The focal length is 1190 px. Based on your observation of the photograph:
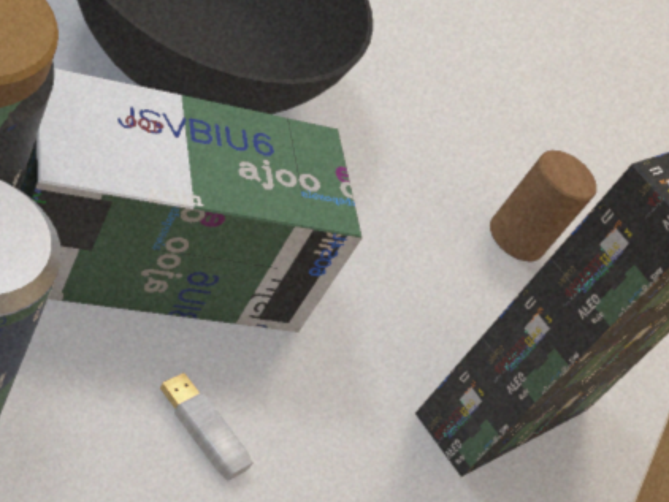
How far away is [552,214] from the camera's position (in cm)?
62.2

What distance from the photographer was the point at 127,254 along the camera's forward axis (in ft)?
1.585

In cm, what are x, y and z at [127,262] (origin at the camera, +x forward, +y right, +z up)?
(48.7, -8.5, -0.5)

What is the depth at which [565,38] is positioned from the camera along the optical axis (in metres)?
0.824

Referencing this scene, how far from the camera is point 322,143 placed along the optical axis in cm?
52.7

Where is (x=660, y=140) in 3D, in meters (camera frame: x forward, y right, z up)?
(0.792, 0.215, 0.073)

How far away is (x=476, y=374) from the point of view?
0.509 m

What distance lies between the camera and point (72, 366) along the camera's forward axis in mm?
482

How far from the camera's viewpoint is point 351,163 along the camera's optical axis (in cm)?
64.0

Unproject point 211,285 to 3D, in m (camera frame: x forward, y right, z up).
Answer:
(0.508, -0.053, -0.015)

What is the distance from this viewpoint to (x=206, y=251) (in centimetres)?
49.0

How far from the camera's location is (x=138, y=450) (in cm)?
47.0
